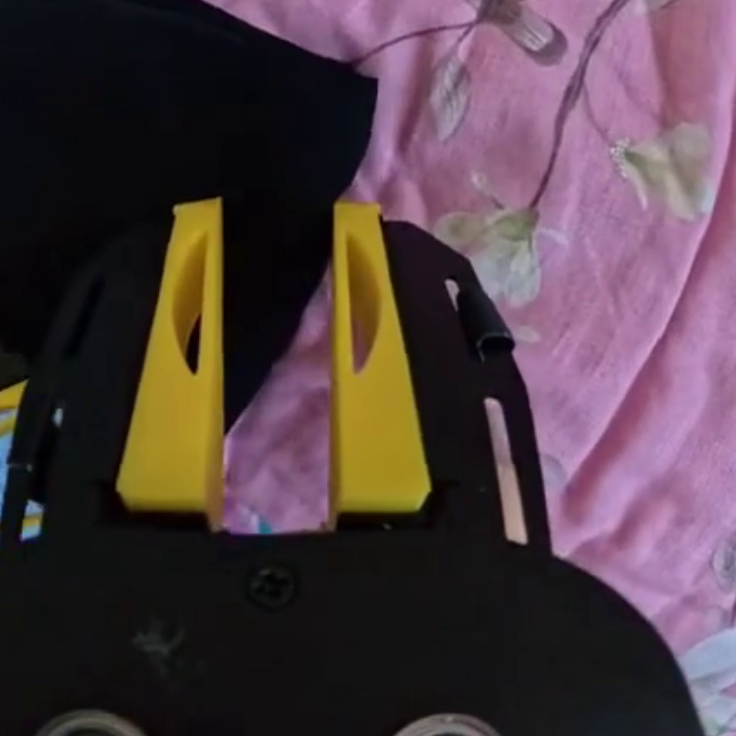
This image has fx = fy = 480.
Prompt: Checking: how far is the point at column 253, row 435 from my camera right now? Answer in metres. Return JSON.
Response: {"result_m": 0.177}

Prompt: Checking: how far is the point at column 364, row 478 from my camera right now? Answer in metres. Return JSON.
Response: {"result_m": 0.071}

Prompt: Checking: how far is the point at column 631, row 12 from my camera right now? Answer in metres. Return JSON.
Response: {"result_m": 0.125}

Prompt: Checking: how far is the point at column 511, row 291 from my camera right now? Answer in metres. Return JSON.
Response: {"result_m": 0.151}

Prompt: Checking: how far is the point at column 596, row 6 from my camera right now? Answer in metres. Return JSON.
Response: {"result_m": 0.127}

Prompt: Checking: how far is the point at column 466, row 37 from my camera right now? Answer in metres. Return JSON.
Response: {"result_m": 0.137}

